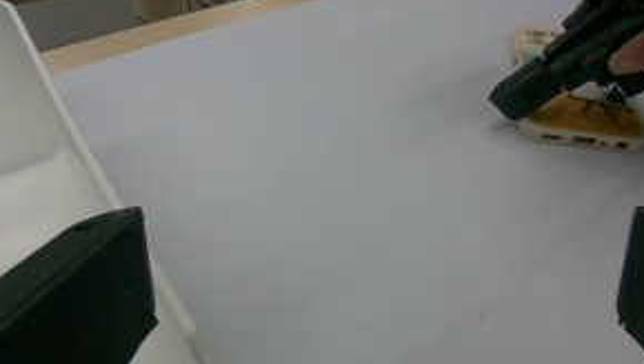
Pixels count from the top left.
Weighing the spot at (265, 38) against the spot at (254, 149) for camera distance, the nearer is the spot at (254, 149).
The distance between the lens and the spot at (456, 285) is 232 mm.
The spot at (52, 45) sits 1963 mm from the camera.
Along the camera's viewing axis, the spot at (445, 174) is 295 mm out.
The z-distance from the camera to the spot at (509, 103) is 315 mm.
